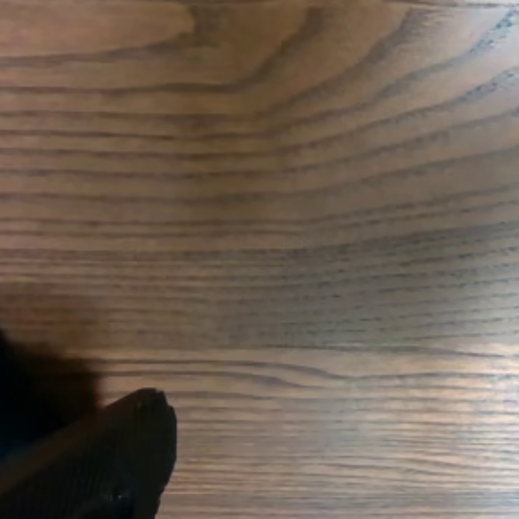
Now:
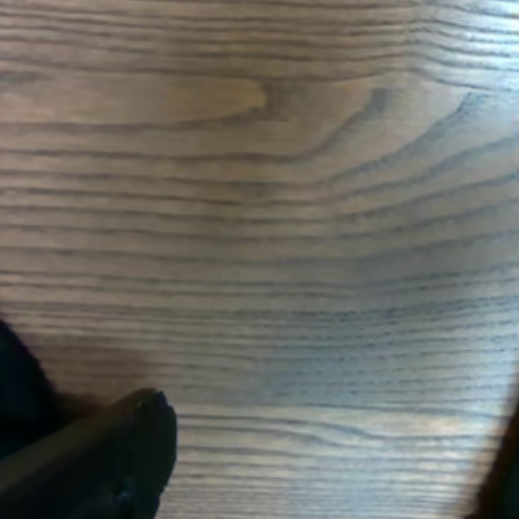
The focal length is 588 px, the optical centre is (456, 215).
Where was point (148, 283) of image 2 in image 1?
[90, 226]
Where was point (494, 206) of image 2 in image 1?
[445, 132]
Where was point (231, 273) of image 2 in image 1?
[174, 212]
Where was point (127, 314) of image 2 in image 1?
[71, 259]
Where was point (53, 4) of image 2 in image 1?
out of view
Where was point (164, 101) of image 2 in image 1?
[86, 30]
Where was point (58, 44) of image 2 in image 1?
out of view
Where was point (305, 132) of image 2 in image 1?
[238, 58]
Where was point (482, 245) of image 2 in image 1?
[434, 175]
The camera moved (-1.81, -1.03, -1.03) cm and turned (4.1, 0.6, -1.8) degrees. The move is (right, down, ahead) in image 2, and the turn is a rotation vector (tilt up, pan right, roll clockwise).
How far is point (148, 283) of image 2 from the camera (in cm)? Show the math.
Same point in image 1: (90, 226)
Lens distortion: small
Without the rotation = (90, 226) rotated by (-4.1, -0.6, 1.8) degrees = (79, 257)
Shift in x = 79 - 148 = -69 px
Pixels from centre = 79 - 456 = -377 px
Depth = (focal length * move right - pixels from centre * move ahead) / shift = (588 * (-1.81) - (-377) * (-1.03)) / (-69) = (-1064.28 - 388.31) / (-69) = -1452.59 / (-69) = 21.1 cm
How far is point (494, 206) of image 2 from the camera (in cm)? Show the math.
Same point in image 1: (445, 132)
Lens distortion: small
Without the rotation = (445, 132) rotated by (-4.1, -0.6, 1.8) degrees = (441, 174)
Shift in x = 441 - 494 = -53 px
Pixels from centre = 441 - 456 = -15 px
Depth = (focal length * move right - pixels from centre * move ahead) / shift = (588 * (-1.81) - (-15) * (-1.03)) / (-53) = (-1064.28 - 15.45) / (-53) = -1079.73 / (-53) = 20.4 cm
